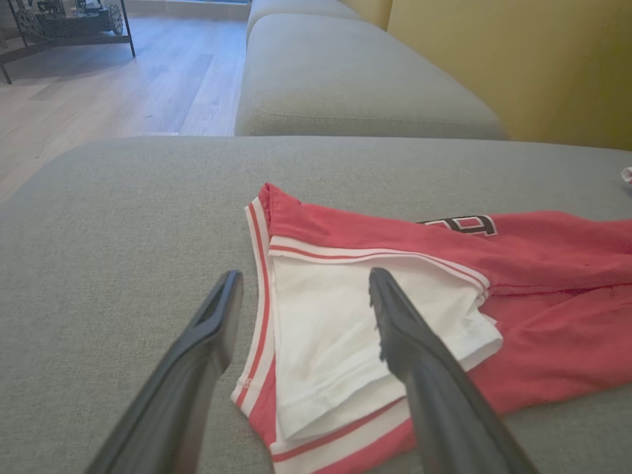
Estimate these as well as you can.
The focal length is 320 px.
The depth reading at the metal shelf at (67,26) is 205 centimeters.
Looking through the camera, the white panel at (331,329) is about 20 centimeters away.
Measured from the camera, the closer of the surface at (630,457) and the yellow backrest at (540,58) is the surface at (630,457).
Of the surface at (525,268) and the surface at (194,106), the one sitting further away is the surface at (194,106).
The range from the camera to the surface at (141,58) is 193 centimeters.
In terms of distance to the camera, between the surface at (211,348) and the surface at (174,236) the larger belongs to the surface at (174,236).
